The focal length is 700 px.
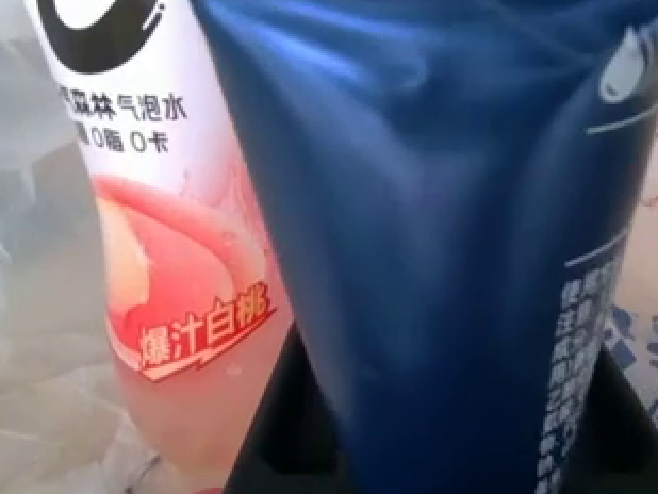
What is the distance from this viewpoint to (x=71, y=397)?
8.02 inches

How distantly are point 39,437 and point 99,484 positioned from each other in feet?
0.07

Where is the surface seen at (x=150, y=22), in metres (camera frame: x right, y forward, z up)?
(-0.032, 0.132, 0.041)

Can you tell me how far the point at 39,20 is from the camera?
141 mm

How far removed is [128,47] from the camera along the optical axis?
0.14m

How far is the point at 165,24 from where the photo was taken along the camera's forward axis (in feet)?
0.43

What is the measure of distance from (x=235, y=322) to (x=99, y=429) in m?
0.07

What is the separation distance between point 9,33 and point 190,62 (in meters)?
0.05

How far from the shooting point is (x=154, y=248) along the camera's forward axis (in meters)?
0.16

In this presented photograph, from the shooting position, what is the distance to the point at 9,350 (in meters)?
0.20

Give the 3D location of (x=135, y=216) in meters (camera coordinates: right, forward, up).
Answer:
(-0.042, 0.158, 0.007)

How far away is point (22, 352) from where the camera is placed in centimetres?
20.3

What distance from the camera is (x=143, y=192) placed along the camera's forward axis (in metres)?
0.15

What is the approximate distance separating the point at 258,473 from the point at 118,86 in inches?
3.56

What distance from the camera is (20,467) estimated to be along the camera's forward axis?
192 mm

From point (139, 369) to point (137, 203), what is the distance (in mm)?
45

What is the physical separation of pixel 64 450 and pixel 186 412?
46 millimetres

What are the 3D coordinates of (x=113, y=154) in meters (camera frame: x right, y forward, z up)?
(-0.045, 0.151, 0.019)
